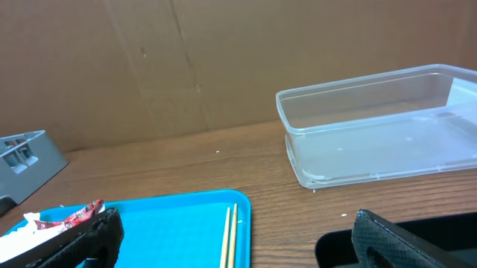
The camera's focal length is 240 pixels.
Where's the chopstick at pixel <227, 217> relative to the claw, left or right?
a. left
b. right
a.
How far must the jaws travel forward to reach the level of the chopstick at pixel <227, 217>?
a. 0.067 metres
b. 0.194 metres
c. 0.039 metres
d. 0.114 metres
b.
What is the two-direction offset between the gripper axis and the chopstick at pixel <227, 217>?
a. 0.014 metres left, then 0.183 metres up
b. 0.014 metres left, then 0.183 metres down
b.
